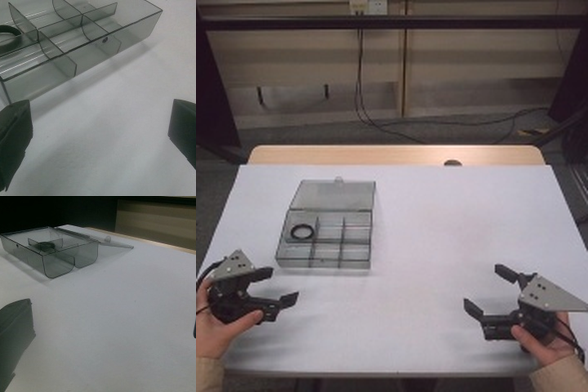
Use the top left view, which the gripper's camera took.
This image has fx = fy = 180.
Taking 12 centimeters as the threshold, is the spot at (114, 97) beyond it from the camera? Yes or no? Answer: yes
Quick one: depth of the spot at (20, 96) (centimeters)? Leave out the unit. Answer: 13.1
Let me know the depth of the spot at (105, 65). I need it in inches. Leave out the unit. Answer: 7.7
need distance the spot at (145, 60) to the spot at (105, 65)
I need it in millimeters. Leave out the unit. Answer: 52
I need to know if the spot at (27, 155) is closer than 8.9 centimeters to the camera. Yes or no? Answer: no
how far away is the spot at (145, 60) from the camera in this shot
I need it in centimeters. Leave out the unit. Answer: 21.4
